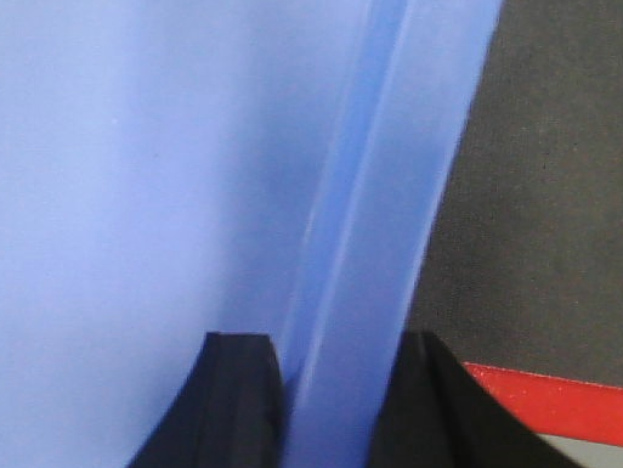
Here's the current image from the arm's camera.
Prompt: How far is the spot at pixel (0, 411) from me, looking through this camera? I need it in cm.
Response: About 15.9 cm

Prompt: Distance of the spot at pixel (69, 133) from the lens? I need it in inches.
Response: About 5.8 in

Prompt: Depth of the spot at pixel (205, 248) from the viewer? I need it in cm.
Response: About 15.5 cm

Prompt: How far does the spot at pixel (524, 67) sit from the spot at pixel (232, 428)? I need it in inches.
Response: About 11.9 in

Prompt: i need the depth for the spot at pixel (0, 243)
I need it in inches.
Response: About 5.9 in

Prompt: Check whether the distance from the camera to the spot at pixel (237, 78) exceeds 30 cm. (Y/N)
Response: N

